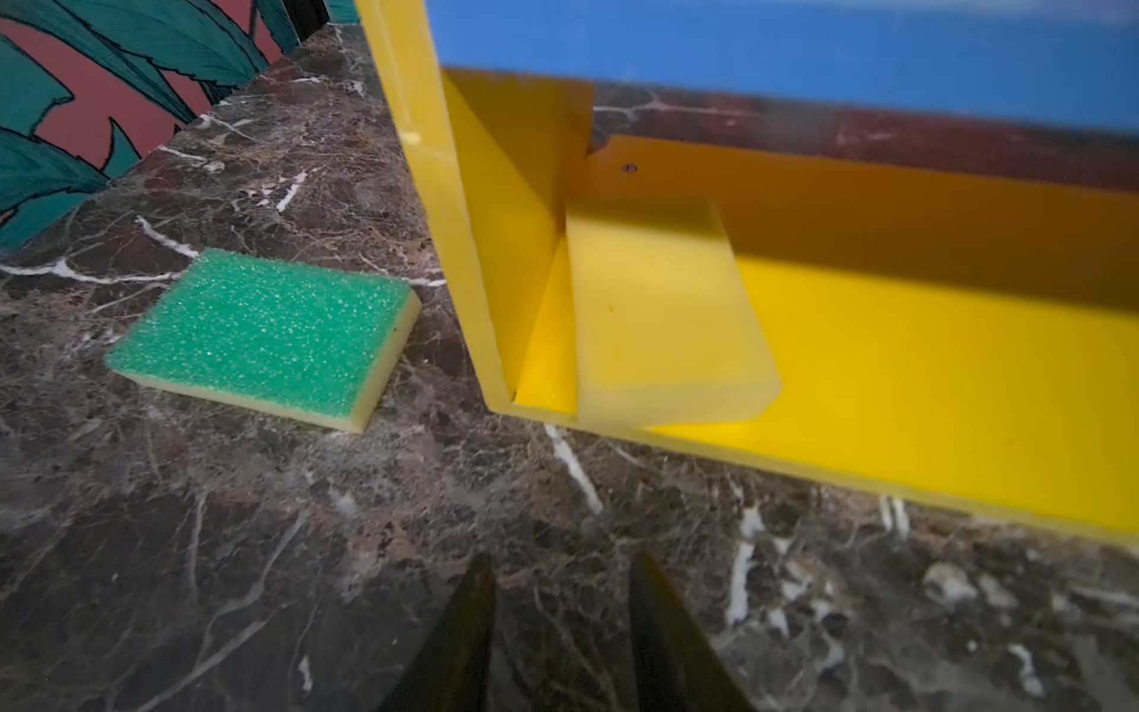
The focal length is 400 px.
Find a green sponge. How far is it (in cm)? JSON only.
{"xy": [274, 337], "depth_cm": 17.9}
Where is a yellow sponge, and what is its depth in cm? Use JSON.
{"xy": [674, 352], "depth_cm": 14.7}
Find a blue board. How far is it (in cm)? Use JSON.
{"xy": [1022, 60], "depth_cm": 5.0}
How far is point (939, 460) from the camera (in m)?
0.153
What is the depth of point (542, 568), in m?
0.146
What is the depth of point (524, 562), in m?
0.147
